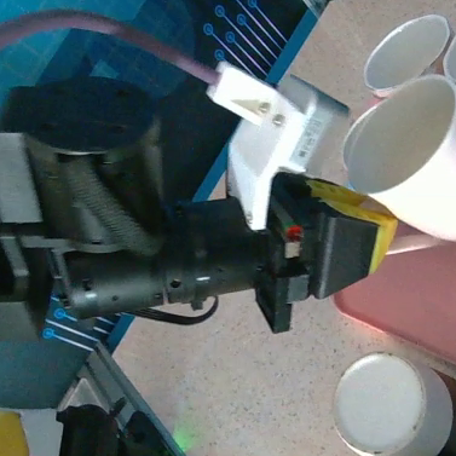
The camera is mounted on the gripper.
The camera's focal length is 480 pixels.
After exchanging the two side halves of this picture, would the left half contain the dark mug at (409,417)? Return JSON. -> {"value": "yes"}
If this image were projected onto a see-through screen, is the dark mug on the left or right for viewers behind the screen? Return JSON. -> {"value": "left"}
